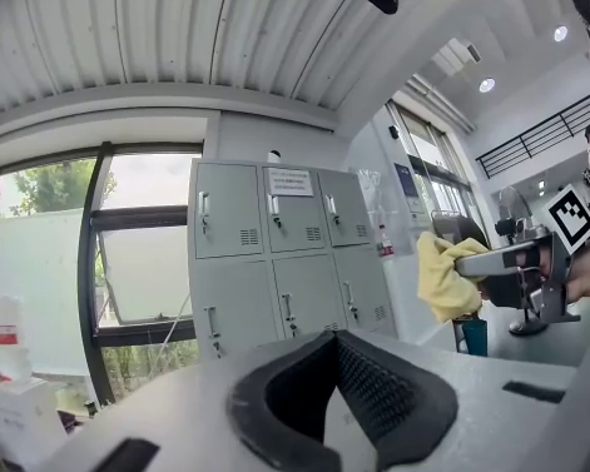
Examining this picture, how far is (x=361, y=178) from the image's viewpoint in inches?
46.68

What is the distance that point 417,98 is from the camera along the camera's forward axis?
3.513 m

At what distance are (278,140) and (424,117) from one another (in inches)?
194.75

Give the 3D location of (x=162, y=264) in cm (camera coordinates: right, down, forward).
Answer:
(-102.1, 21.3, 134.0)

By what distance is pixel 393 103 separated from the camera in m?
3.498

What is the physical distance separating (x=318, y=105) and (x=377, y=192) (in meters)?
1.224

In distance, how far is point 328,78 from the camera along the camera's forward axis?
142.2cm

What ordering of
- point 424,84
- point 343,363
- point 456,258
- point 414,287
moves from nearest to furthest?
point 343,363, point 456,258, point 414,287, point 424,84

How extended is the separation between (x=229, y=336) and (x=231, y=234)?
38.7 centimetres

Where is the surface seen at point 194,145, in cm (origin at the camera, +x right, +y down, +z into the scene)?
(-95.5, -82.9, 162.8)

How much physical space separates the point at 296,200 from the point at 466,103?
720.4 cm

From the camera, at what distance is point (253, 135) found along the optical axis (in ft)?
4.949

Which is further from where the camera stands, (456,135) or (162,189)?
(456,135)

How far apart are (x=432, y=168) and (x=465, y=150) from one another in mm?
2814

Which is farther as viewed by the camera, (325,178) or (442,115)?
(442,115)

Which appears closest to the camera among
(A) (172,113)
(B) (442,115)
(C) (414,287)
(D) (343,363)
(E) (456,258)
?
(D) (343,363)

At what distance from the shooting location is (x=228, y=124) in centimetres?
146.2

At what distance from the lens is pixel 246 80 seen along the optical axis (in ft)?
4.612

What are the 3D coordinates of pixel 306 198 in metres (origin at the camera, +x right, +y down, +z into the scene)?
(0.053, -0.187, 0.931)

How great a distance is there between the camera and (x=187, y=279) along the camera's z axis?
1.371 m

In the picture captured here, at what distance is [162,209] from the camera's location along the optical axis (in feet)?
4.446

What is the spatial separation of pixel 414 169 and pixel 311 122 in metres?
2.163

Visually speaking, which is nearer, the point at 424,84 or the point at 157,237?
the point at 157,237
